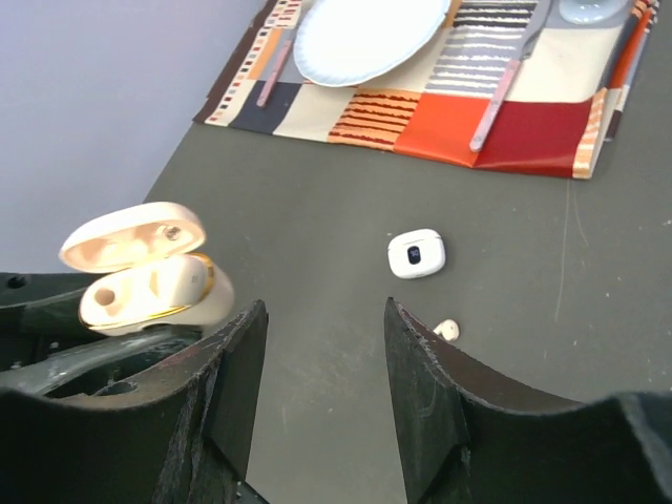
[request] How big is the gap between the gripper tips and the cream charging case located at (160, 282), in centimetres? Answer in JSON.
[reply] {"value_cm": 5.9}
